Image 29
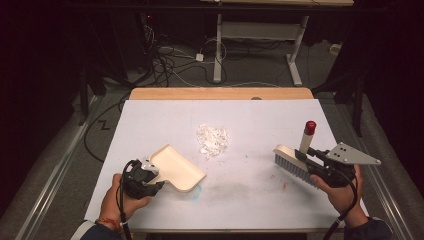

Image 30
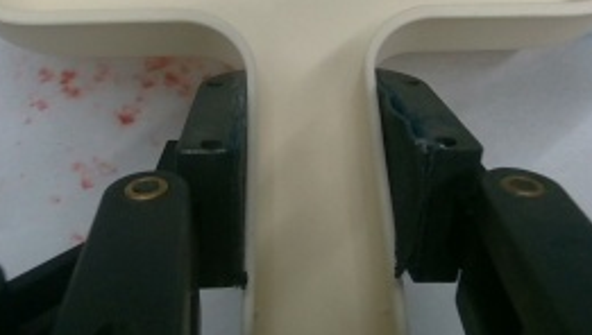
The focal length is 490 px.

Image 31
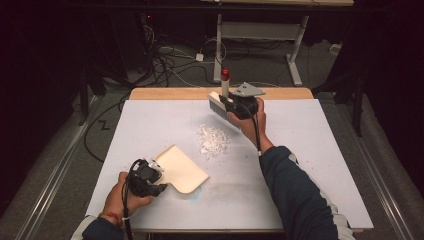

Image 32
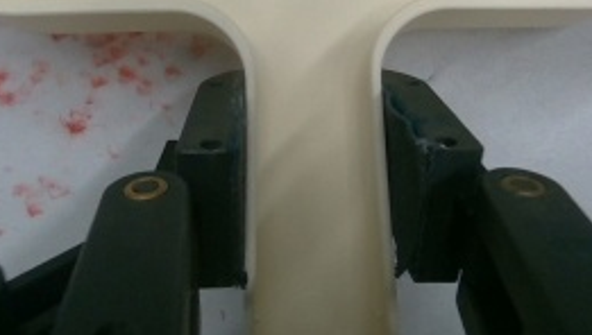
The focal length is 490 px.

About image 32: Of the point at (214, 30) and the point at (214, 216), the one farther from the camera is the point at (214, 30).
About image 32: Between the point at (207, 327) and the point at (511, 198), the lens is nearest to the point at (511, 198).
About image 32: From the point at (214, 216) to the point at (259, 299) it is 4 centimetres.
